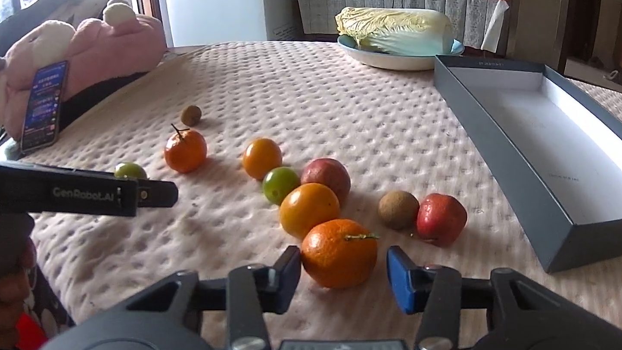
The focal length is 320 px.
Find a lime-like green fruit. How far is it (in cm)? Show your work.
Pixel: (279, 181)
Opposite edges: (265, 196), (292, 170)
Size in the image = √((292 − 265)² + (196 − 170)²) = 37 px
Physical size ≈ 2.6 cm
Distance from the camera = focal length × physical size ÷ size in the image = 320 × 2.6 ÷ 37 = 22.5 cm
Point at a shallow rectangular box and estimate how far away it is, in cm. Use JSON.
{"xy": [590, 195], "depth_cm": 21.2}
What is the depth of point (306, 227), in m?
0.179
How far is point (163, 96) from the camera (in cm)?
41.0
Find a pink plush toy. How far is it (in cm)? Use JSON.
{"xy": [123, 45], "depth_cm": 42.2}
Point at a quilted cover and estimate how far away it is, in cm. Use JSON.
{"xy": [303, 95], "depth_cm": 38.3}
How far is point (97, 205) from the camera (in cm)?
13.1
